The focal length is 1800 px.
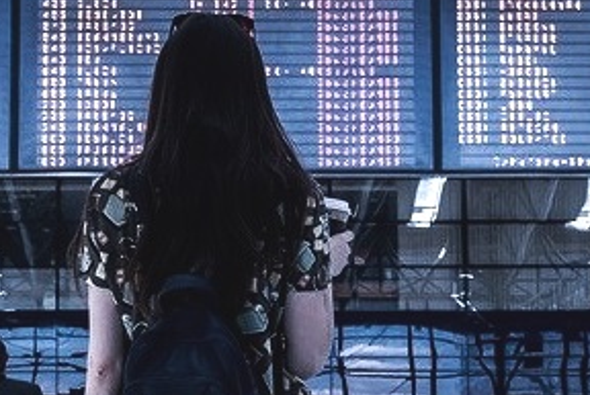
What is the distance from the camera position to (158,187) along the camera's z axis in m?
2.64

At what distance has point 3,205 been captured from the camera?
1391 inches

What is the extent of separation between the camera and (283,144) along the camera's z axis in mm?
2719

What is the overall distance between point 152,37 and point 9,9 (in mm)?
851

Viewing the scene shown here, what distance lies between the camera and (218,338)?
2449 mm

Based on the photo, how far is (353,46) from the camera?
33.9 feet

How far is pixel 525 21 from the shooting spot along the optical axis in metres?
10.5

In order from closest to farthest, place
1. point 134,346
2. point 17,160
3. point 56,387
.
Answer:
point 134,346 < point 17,160 < point 56,387

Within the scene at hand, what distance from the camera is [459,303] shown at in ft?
117

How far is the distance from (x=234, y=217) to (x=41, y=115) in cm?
771

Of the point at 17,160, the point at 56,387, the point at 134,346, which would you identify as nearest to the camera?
the point at 134,346

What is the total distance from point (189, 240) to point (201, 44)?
1.07ft

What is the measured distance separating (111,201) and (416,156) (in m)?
7.64

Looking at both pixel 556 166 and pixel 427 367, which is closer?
pixel 556 166

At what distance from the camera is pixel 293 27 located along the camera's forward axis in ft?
34.0

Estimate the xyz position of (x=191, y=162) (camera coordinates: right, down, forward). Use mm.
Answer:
(-152, -51, 2647)

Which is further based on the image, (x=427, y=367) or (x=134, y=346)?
(x=427, y=367)

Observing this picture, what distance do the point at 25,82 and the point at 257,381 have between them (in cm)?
790

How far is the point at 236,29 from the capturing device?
2.80m

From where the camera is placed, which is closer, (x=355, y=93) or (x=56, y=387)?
(x=355, y=93)

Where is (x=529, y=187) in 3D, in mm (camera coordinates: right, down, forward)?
(4726, -204, 36571)

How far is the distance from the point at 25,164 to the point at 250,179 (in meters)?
7.64

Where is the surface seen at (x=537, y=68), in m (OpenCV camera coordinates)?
(1.38, -0.73, 10.36)
